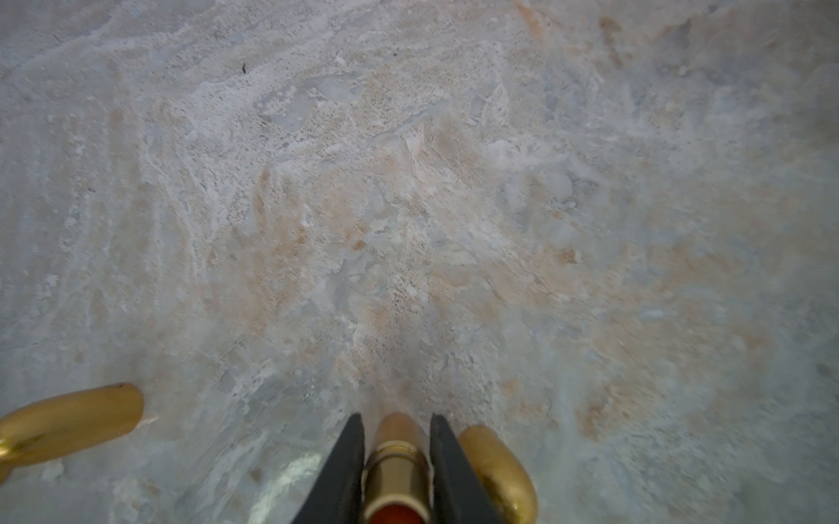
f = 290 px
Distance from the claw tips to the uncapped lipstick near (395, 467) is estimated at 2.1 cm.
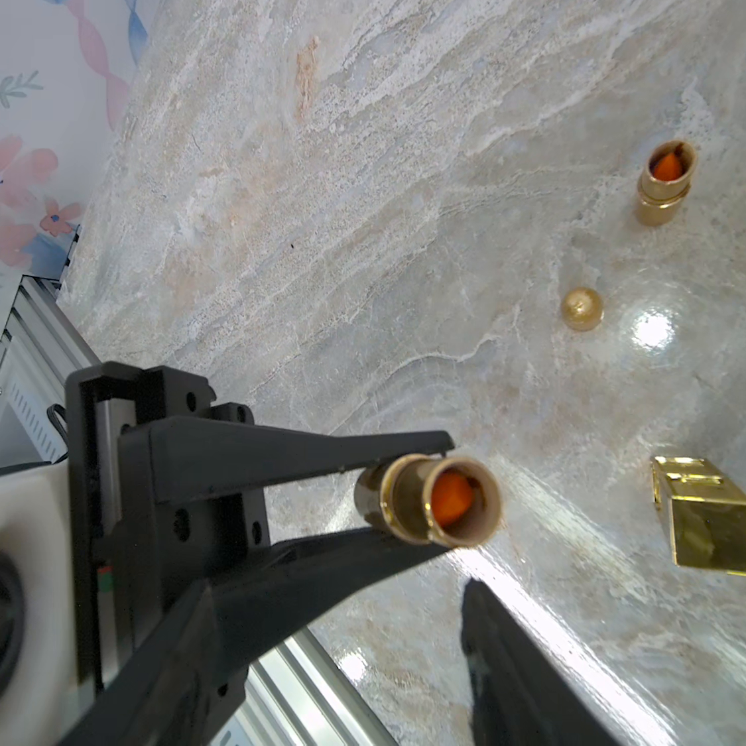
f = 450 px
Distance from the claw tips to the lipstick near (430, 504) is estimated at 2.8 cm.
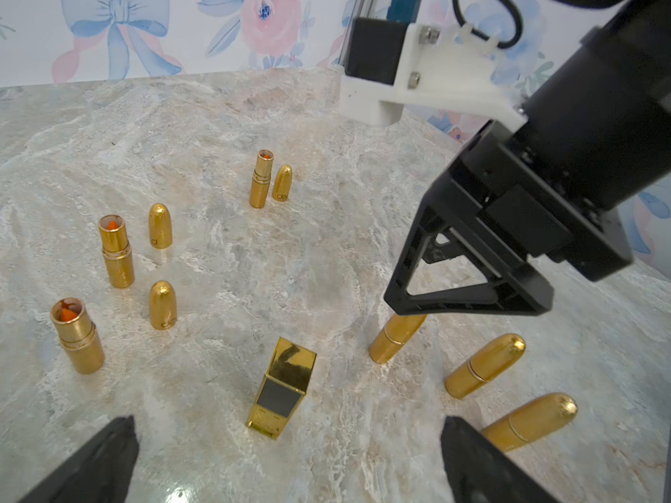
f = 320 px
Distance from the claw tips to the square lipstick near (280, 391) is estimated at 7.6 cm.
